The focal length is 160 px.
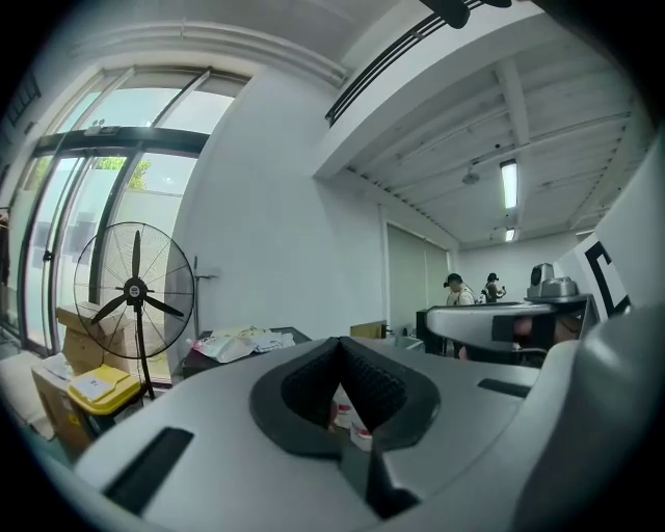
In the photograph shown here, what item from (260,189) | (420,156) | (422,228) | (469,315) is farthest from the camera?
(422,228)

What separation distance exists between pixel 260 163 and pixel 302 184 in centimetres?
48.1

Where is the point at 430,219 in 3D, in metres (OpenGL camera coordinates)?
(2.343, 1.088, -3.403)

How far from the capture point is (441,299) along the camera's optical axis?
4.25 metres

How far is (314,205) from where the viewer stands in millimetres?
1617

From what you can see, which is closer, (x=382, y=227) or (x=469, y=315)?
(x=469, y=315)

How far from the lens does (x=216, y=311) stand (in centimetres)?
99.4

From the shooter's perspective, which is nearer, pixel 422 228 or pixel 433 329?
pixel 433 329

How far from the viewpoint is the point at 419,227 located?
313.3 centimetres

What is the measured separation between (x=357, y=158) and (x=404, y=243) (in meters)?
1.96

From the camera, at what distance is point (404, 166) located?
1.80 m

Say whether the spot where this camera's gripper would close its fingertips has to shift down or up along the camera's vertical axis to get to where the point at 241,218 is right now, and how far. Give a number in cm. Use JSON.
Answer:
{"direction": "up", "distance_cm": 43.4}

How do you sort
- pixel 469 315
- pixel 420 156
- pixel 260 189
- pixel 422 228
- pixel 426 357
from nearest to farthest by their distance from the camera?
pixel 426 357
pixel 469 315
pixel 260 189
pixel 420 156
pixel 422 228

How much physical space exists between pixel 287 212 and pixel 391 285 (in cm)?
202.1

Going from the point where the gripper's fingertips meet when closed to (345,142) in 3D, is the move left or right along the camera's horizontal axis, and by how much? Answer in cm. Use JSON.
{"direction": "right", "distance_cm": 9.1}

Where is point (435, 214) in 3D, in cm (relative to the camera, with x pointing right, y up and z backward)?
(230.9, 113.6, -312.9)

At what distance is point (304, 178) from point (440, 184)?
2.10m

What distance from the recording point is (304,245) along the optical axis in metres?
1.51

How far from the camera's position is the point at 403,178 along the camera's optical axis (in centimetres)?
204.0

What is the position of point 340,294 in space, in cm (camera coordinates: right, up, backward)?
(6.5, -33.6, -171.6)

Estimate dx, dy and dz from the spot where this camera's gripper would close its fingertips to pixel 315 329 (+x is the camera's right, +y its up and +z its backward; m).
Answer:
(-0.198, -0.600, -1.375)

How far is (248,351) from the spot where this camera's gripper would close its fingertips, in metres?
0.67

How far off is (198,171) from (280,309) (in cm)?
138.0

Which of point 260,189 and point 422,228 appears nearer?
point 260,189

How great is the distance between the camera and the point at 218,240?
105.2cm

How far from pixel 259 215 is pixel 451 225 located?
4664 mm

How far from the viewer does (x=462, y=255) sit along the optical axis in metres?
4.93
